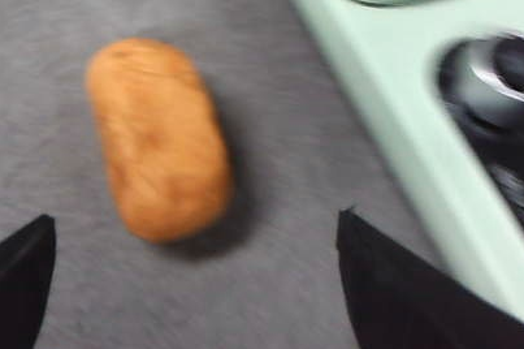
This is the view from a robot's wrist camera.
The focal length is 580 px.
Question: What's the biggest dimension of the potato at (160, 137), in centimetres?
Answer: Approx. 9.0 cm.

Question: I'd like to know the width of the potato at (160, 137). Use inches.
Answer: Approx. 1.9 in.

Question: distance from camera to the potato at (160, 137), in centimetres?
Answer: Approx. 23.1 cm.

